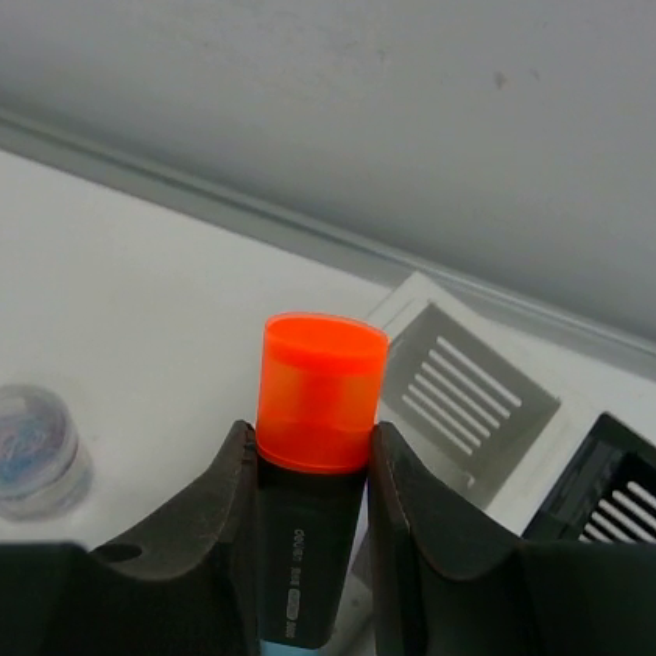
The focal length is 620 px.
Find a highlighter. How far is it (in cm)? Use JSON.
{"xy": [323, 362], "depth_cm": 12.3}
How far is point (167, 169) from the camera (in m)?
0.518
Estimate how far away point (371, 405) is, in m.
0.133
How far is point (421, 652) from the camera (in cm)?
6.6
